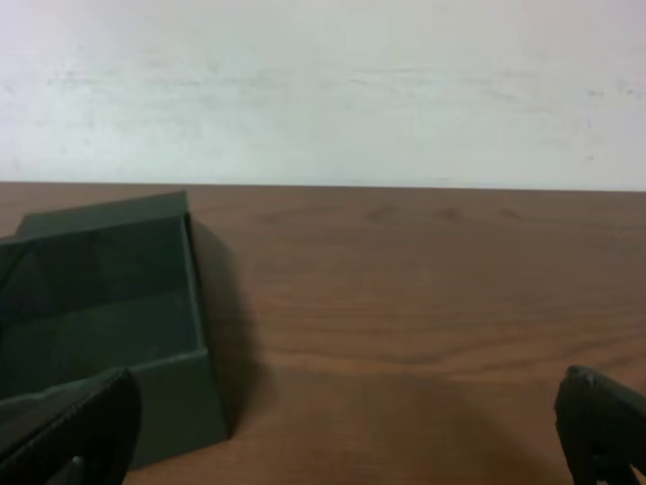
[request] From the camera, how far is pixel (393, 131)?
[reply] I'd estimate 0.578 m.
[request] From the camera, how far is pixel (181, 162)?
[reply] I'd estimate 0.636 m.
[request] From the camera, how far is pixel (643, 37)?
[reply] I'd estimate 0.496 m.
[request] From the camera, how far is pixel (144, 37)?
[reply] I'd estimate 0.562 m.
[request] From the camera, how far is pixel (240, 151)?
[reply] I'd estimate 0.617 m.
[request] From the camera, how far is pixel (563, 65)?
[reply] I'd estimate 0.518 m.
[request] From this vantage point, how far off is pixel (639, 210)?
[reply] 0.522 m.
